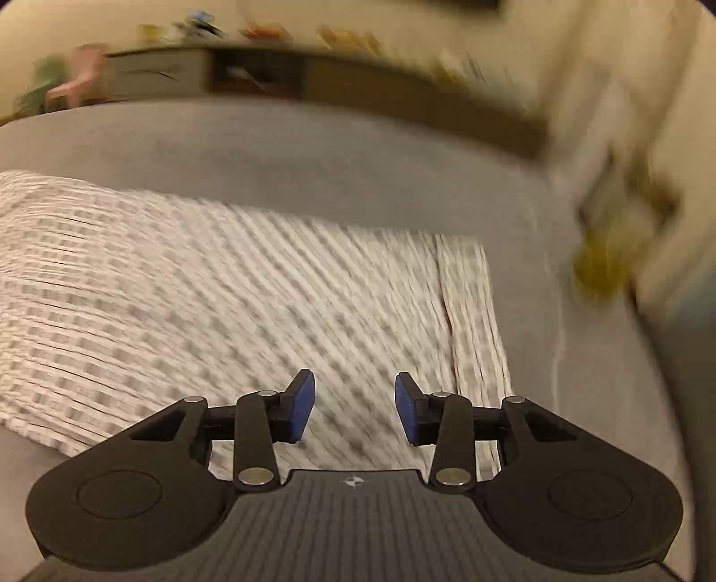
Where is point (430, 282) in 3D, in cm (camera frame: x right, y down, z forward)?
(4.8, -1.4, 22.8)

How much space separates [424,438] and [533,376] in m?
0.139

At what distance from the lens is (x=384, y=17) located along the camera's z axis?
1.198 metres

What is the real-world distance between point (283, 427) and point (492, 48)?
6.232 feet

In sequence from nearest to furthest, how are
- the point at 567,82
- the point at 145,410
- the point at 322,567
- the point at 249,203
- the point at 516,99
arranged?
1. the point at 322,567
2. the point at 145,410
3. the point at 249,203
4. the point at 567,82
5. the point at 516,99

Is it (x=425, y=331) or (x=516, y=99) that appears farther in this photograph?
(x=516, y=99)

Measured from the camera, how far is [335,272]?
215mm

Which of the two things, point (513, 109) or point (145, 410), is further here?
point (513, 109)

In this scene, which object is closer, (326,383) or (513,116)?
(326,383)

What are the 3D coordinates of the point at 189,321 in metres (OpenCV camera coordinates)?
(-0.095, 0.010, 0.168)

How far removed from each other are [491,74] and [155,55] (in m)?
1.673

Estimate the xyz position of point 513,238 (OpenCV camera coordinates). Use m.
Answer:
(0.148, -0.063, 0.294)

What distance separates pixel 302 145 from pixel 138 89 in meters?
1.616

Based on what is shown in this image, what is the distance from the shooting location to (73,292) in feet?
0.507

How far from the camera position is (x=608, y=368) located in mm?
211

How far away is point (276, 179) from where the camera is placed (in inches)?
10.76

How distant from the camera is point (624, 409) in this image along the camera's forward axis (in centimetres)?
18.8

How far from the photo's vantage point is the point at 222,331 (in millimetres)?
169

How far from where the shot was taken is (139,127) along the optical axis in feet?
1.024

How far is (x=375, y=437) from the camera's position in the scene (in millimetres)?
136

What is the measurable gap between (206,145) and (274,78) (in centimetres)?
142.4

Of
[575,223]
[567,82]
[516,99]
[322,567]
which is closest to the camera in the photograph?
[322,567]

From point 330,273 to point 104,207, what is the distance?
0.669 feet
